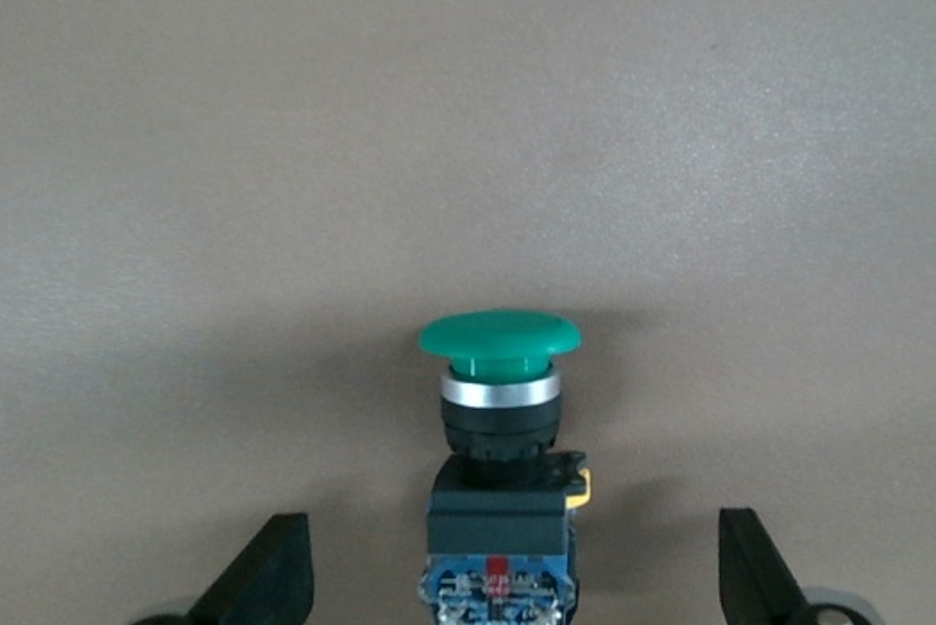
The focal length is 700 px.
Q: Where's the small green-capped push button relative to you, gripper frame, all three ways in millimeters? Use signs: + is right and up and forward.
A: [-4, 42, 3]
